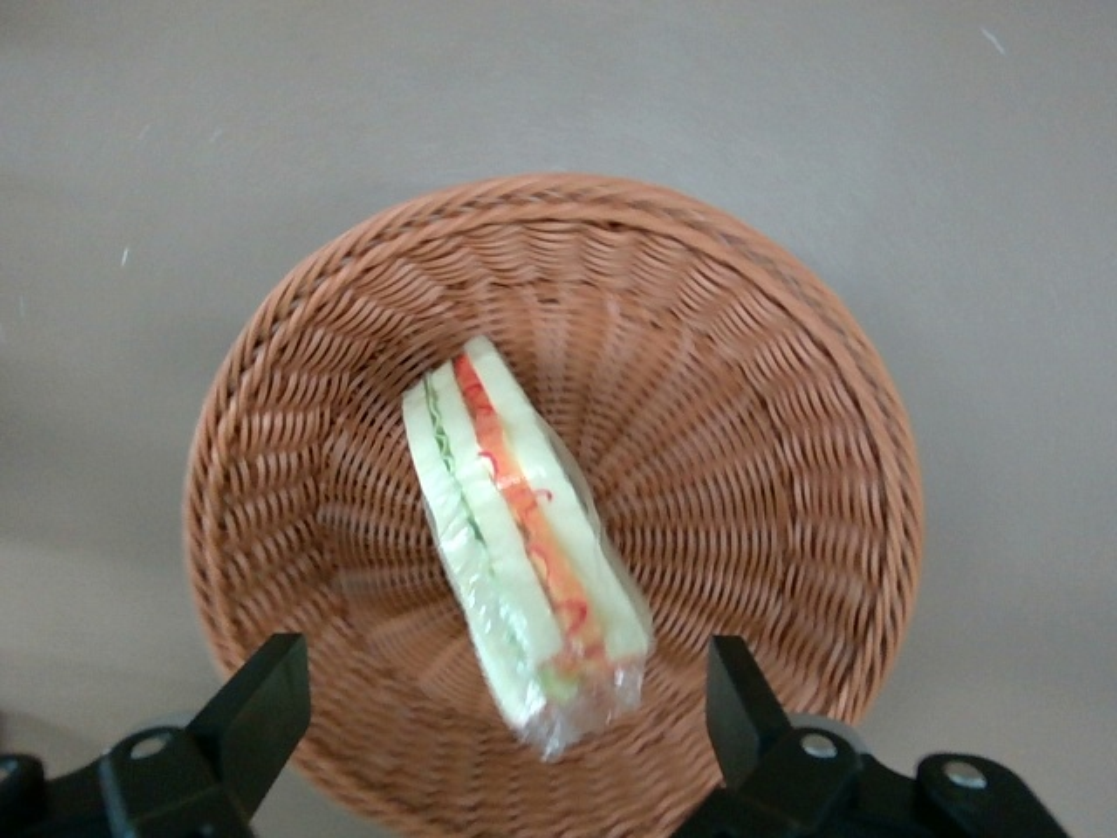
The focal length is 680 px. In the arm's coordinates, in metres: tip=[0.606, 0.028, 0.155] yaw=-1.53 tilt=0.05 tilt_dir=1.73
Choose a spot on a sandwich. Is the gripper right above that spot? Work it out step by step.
Sandwich: at (522, 542)
Spot straight below the gripper: (531, 566)
Offset right in the picture ~ -0.003 m
Offset up in the picture ~ 0.005 m
Picture right, in the arm's axes = (cos(yaw), sin(yaw)) = (cos(-1.53), sin(-1.53)) = (0.041, -0.999)
Picture up, in the arm's axes = (-sin(yaw), cos(yaw)) = (0.999, 0.041)
Move = offset right * picture right + offset up * picture up = -0.003 * (0.041, -0.999) + 0.005 * (0.999, 0.041) = (0.005, 0.003) m
Goal = tip + move = (0.606, 0.028) + (0.005, 0.003) = (0.611, 0.031) m
Distance to move = sqrt(0.005**2 + 0.003**2) = 0.006 m
Lined up (within 0.02 m)? 0.006 < 0.02, so yes
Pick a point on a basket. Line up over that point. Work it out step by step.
Basket: at (786, 437)
Spot straight below the gripper: (531, 566)
Offset right in the picture ~ 0.103 m
Offset up in the picture ~ 0.026 m
Picture right, in the arm's axes = (cos(yaw), sin(yaw)) = (cos(-1.53), sin(-1.53)) = (0.041, -0.999)
Picture up, in the arm's axes = (-sin(yaw), cos(yaw)) = (0.999, 0.041)
Move = offset right * picture right + offset up * picture up = 0.103 * (0.041, -0.999) + 0.026 * (0.999, 0.041) = (0.030, -0.102) m
Goal = tip + move = (0.606, 0.028) + (0.030, -0.102) = (0.636, -0.074) m
Distance to move = sqrt(0.030**2 + (-0.102)**2) = 0.106 m
Lined up before the move (within 0.02 m)? 0.106 >= 0.02, so no
